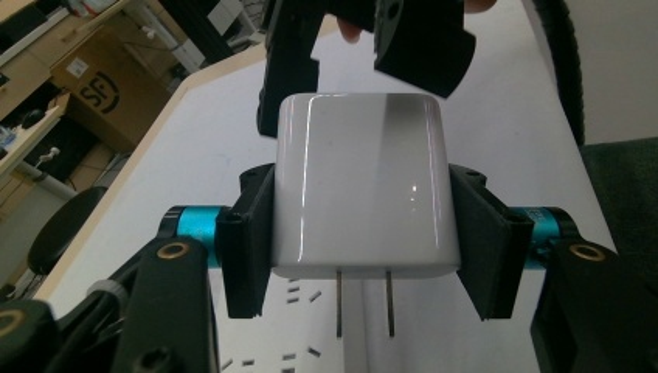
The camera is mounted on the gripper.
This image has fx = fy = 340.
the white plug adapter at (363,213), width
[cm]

4.8 cm or so.

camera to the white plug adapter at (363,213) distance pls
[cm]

Somewhere near 9.0 cm.

